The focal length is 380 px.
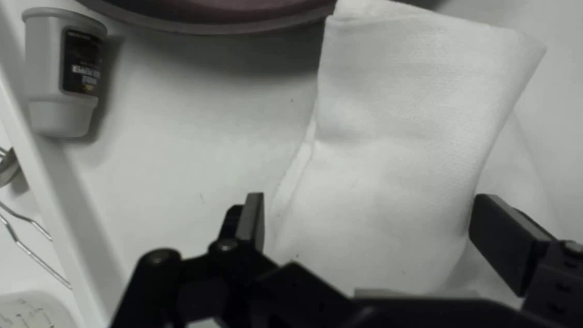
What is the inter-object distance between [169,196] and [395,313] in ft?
0.63

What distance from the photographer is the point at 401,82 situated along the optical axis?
15.9cm

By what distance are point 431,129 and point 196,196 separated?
0.15 metres

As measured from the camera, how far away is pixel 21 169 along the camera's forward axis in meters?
0.26

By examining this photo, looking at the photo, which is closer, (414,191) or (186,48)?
(414,191)

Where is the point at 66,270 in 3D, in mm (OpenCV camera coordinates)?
(-132, 62, 224)

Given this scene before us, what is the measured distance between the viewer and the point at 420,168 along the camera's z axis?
15.6 cm

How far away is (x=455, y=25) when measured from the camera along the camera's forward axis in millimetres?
147

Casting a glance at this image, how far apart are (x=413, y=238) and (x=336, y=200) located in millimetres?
36

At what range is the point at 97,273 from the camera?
22.9cm

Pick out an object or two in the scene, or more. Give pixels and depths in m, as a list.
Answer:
- tray (47, 184): 0.233 m

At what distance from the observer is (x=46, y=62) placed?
228mm

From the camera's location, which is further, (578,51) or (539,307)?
(578,51)

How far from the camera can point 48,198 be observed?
9.09 inches

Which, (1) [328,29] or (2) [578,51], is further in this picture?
(2) [578,51]

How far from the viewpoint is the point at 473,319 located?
80mm

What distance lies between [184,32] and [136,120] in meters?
0.09

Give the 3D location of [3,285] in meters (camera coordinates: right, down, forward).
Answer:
(-0.190, 0.081, 0.253)
